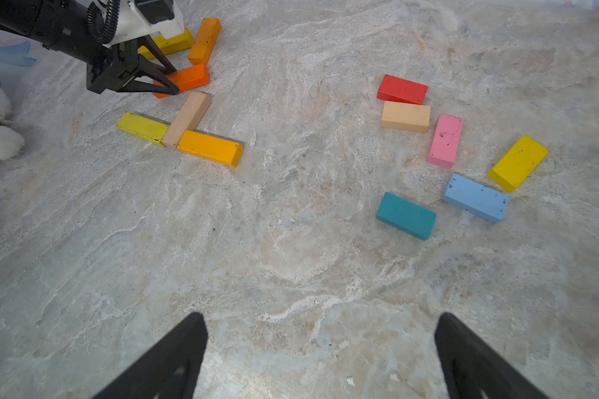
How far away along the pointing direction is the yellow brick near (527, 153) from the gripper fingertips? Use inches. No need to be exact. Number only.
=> 8
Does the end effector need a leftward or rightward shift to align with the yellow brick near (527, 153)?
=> right
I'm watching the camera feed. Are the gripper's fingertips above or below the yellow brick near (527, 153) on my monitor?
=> below
